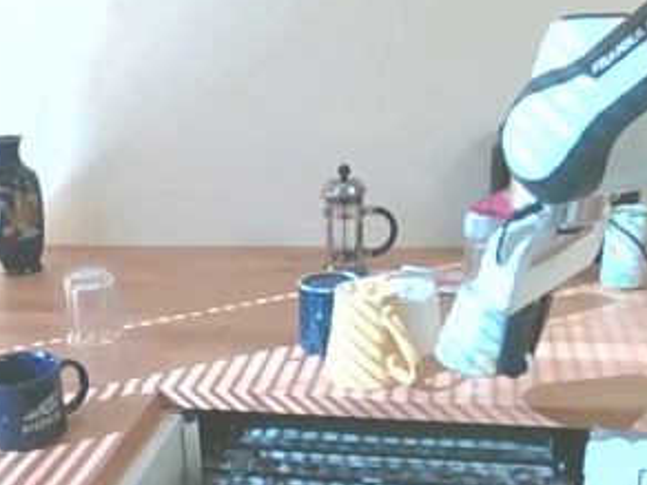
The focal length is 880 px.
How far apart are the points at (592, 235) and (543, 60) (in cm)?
20.9
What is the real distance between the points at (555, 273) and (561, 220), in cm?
7.0
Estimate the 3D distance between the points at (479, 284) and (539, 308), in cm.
10.6
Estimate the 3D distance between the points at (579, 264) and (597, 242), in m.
0.036
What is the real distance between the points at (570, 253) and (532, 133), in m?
0.234
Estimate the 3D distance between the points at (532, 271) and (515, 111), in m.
0.179
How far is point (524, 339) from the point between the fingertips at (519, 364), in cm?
3.9
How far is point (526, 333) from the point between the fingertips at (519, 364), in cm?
4.8
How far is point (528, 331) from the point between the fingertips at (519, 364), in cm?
5.2
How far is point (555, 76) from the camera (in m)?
0.662
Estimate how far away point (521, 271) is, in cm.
79.8
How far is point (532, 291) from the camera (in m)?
0.832
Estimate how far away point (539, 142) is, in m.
0.667
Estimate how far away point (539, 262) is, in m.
0.821
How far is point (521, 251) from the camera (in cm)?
78.4
